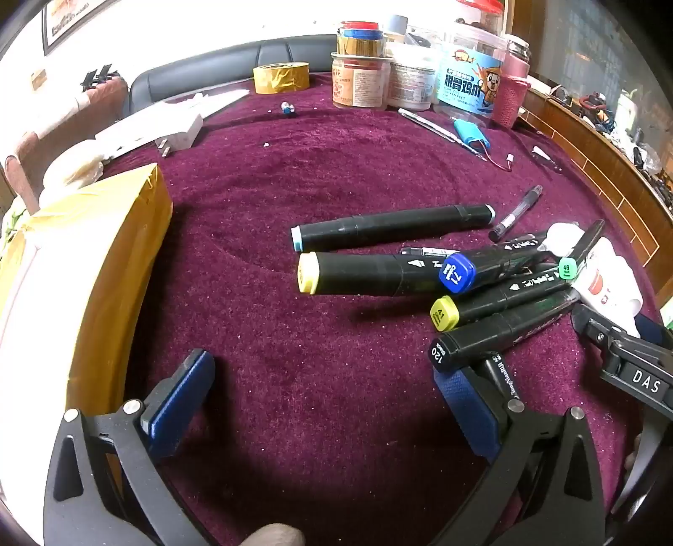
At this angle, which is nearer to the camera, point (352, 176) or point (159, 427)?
point (159, 427)

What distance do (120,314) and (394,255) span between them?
12.8 centimetres

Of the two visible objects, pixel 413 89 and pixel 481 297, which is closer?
pixel 481 297

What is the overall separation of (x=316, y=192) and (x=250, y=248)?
65 mm

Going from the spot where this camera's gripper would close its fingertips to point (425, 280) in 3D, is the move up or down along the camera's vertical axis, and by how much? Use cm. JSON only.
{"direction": "up", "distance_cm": 3.3}

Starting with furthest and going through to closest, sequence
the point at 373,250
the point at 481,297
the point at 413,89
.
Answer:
the point at 413,89 → the point at 373,250 → the point at 481,297

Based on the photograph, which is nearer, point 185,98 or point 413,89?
point 413,89

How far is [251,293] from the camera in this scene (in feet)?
0.430

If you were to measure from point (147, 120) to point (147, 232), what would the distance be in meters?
0.388

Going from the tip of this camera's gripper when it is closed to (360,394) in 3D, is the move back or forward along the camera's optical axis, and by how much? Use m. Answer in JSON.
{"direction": "back", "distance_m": 0.029}

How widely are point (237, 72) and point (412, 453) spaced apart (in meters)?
1.462

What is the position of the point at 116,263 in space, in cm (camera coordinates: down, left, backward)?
(-0.6, 10.3, -9.9)

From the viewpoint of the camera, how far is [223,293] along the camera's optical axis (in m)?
0.131

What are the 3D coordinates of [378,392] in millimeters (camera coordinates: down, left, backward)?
(50, -24, -102)

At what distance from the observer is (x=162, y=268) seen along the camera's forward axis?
0.142 m

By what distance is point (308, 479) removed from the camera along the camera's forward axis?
0.261 ft

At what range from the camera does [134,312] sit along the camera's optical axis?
110 millimetres

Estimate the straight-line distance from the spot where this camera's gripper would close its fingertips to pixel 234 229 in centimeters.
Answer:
9.2

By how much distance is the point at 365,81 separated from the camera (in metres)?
0.258

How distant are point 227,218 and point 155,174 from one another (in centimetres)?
6.3

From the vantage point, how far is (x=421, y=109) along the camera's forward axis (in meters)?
0.309

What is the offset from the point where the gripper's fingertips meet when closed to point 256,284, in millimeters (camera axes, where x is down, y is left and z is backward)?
(-30, 35, -4)

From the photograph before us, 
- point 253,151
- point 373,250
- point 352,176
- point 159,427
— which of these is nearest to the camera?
point 159,427

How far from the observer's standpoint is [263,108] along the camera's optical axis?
0.309 meters

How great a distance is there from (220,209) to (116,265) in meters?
0.091

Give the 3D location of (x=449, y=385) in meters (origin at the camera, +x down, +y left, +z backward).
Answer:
(0.044, -0.051, -0.089)

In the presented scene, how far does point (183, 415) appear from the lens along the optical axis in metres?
0.074
